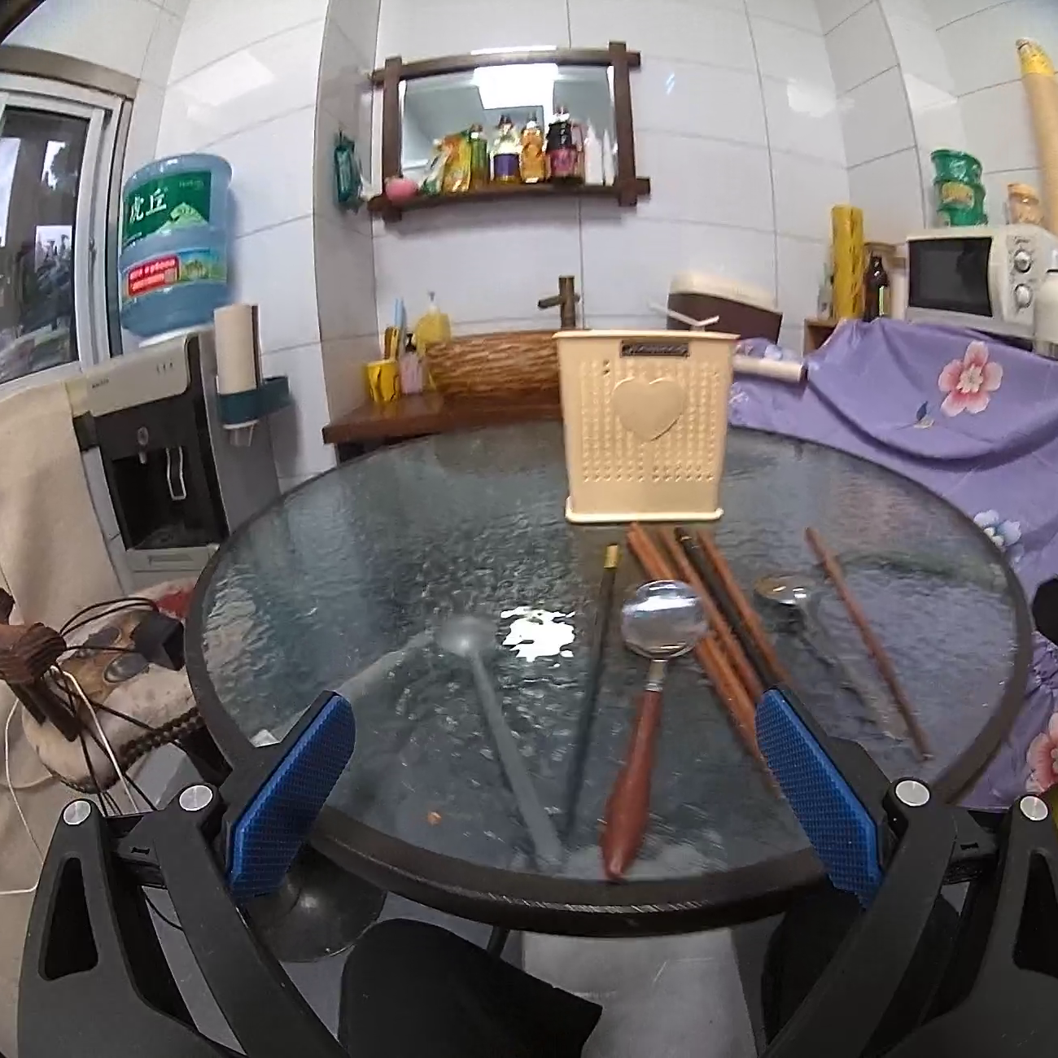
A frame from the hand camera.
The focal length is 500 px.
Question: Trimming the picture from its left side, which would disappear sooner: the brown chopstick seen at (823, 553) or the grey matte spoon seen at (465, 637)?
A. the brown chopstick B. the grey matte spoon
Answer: B

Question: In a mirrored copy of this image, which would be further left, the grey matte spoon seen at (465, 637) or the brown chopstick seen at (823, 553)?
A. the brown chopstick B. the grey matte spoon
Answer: A

